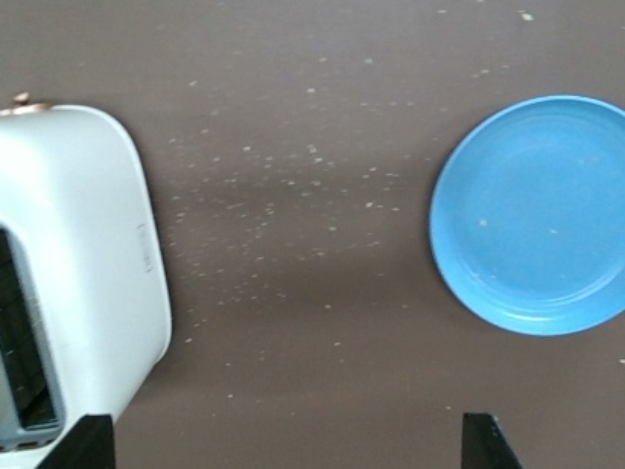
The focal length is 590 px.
fingertip advance needed to reach the toaster at [3, 282]: 7.9 inches
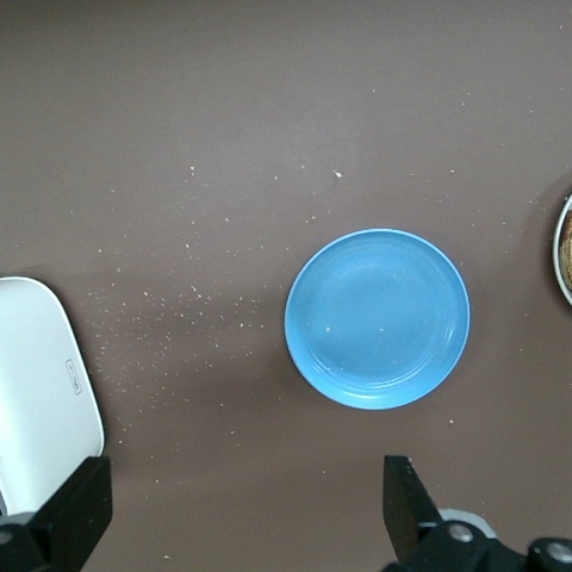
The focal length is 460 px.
fingertip advance needed to reach the toaster at [7, 359]: 8.5 inches
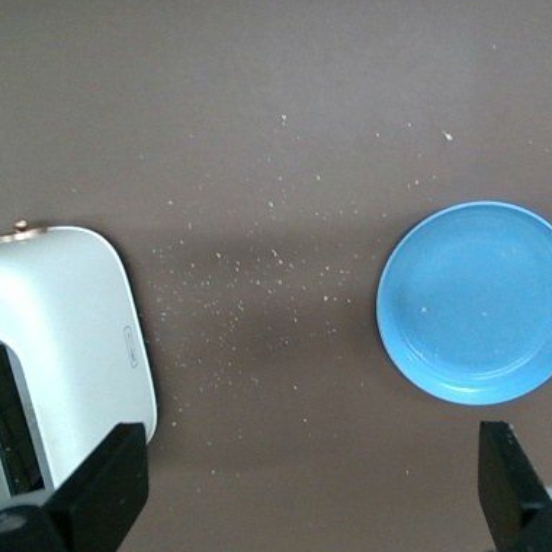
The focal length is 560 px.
fingertip advance needed to reach the toaster at [28, 317]: 8.5 inches
